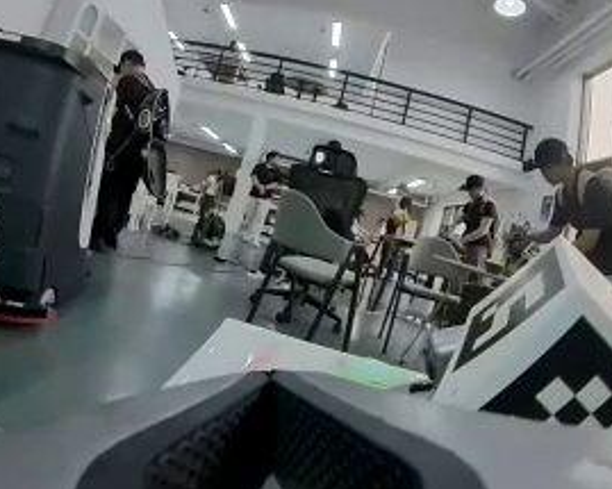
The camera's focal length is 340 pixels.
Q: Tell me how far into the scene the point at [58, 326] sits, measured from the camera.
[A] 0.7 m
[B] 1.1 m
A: [B] 1.1 m
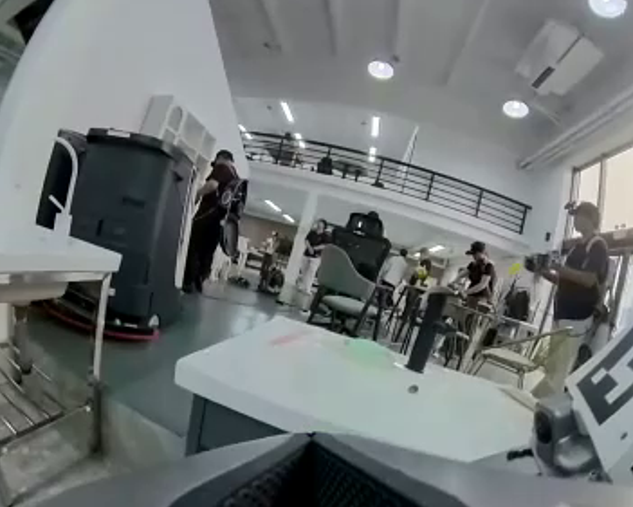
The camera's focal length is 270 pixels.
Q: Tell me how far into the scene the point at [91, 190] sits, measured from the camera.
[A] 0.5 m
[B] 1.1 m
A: [B] 1.1 m
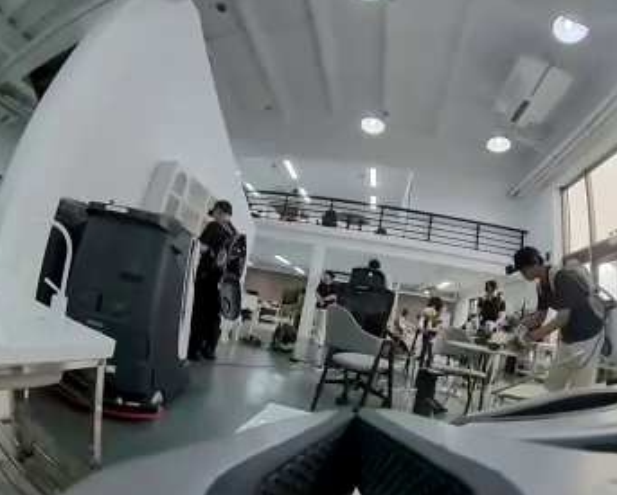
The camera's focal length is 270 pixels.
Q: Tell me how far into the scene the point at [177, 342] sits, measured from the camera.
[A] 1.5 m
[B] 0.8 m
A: [A] 1.5 m
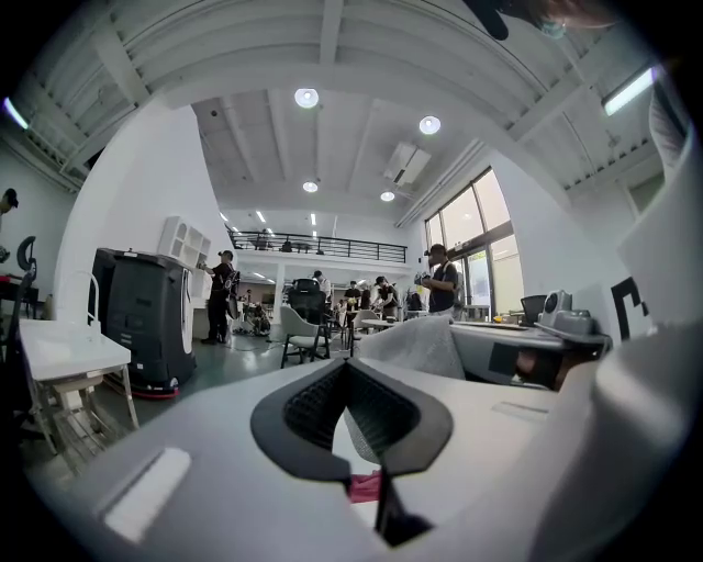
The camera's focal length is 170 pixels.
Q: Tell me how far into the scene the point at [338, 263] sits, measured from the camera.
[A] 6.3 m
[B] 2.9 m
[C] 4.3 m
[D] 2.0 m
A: [A] 6.3 m
